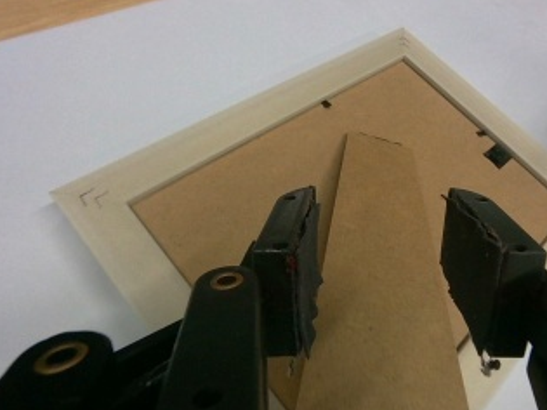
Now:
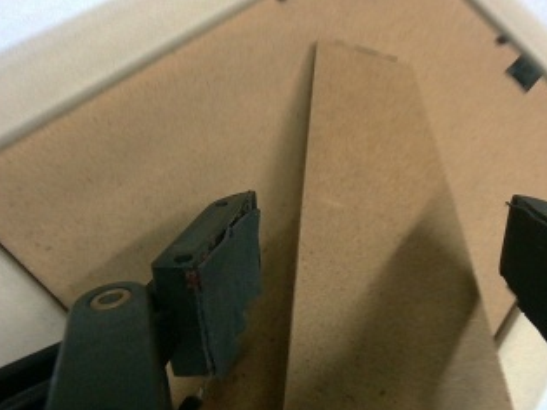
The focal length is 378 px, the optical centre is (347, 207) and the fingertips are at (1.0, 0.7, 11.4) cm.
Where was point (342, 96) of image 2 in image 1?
[362, 165]
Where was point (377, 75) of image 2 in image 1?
[387, 154]
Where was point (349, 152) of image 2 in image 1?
[363, 198]
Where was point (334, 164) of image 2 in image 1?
[352, 204]
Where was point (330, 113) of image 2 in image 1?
[353, 175]
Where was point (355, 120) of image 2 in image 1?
[368, 180]
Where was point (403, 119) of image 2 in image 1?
[402, 181]
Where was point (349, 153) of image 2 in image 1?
[363, 199]
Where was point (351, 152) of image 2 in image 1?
[364, 198]
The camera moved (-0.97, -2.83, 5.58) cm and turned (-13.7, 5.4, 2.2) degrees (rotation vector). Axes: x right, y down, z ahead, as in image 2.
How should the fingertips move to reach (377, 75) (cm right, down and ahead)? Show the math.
Same point in image 1: (387, 154)
Lens distortion: small
Corrected for the turn = (387, 154) rotated by (13.7, -5.4, -2.2) degrees = (349, 56)
Shift in x = 349 − 377 = -28 px
Pixels from centre = 349 − 347 = 2 px
Depth = (focal length × move right − pixels from centre × move ahead) / shift = (378 × (-0.97) − 2 × 5.58) / (-28) = (-366.66 − 11.16) / (-28) = -377.82 / (-28) = 13.5 cm
Right of the camera = (x − centre x) × depth / focal length = (377 − 347) × 13.5 / 378 = 1.1 cm
Down from the camera = (y − centre y) × depth / focal length = (75 − 207) × 13.5 / 378 = -4.7 cm
From the fingertips = (right, down, depth) − fingertips = (1.1, -4.7, 13.5) − (1.0, 0.7, 11.4) = (0.1, -5.4, 2.1) cm
Between the fingers? no
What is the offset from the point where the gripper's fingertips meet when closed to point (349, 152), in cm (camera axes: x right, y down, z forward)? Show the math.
Same point in image 1: (363, 198)
Lens distortion: small
Corrected for the turn = (363, 198) rotated by (13.7, -5.4, -2.2) degrees = (325, 105)
Shift in y = 105 − 152 = -47 px
Pixels from centre = 105 − 207 = -102 px
Depth = (focal length × move down − pixels from centre × move ahead) / shift = (378 × (-2.83) − (-102) × 5.58) / (-47) = (-1069.74 − (-569.16)) / (-47) = -500.58 / (-47) = 10.7 cm
Right of the camera = (x − centre x) × depth / focal length = (349 − 347) × 10.7 / 378 = 0.1 cm
Down from the camera = (y − centre y) × depth / focal length = (152 − 207) × 10.7 / 378 = -1.6 cm
From the fingertips = (right, down, depth) − fingertips = (0.1, -1.6, 10.7) − (1.0, 0.7, 11.4) = (-0.9, -2.3, -0.7) cm
Between the fingers? no
